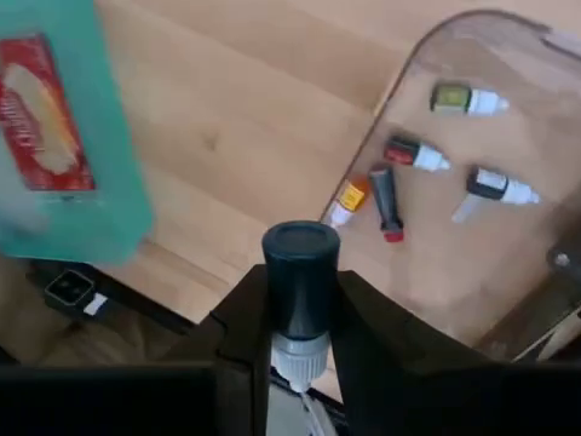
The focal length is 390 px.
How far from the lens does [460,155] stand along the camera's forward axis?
1.018 ft

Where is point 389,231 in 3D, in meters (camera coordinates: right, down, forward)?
(0.084, 0.012, 0.343)

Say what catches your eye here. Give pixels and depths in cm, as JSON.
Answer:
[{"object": "black cap", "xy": [301, 257], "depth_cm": 8.7}, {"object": "red label", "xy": [39, 121], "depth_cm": 41.0}]

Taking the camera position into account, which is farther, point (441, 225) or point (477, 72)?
point (441, 225)

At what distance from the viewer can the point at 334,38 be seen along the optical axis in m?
0.295

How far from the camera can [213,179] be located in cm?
38.5

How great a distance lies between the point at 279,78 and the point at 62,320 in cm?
43.2

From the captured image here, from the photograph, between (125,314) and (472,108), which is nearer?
(472,108)

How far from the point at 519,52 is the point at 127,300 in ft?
1.614

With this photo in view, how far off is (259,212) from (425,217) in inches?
5.99

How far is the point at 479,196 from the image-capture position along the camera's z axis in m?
0.321

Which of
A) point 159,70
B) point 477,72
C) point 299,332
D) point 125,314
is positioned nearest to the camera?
point 299,332

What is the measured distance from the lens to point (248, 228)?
0.400 metres

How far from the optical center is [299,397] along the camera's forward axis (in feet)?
1.606

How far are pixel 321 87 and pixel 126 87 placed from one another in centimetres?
18.7

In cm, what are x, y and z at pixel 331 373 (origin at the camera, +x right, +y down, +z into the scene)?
(4.7, 18.3, 46.7)

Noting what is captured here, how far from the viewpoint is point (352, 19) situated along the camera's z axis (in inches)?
11.26

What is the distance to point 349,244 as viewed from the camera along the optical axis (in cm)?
37.5
